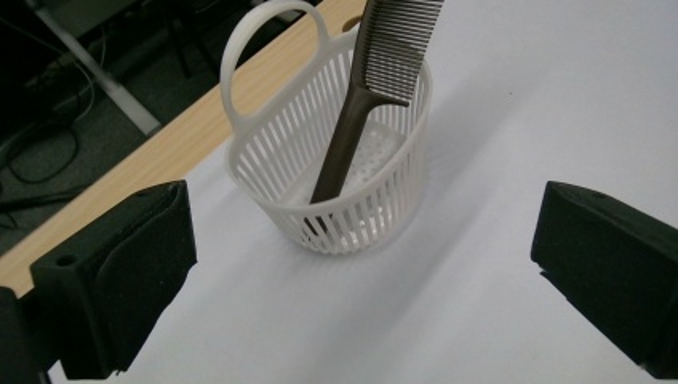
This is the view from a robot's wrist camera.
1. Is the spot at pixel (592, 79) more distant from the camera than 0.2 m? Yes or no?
yes
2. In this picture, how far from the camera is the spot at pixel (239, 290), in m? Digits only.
0.250
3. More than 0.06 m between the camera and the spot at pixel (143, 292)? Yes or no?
yes
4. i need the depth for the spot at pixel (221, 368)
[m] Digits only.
0.224
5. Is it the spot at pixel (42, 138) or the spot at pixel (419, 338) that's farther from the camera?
spot at pixel (42, 138)
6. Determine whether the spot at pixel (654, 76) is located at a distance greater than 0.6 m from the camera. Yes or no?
no
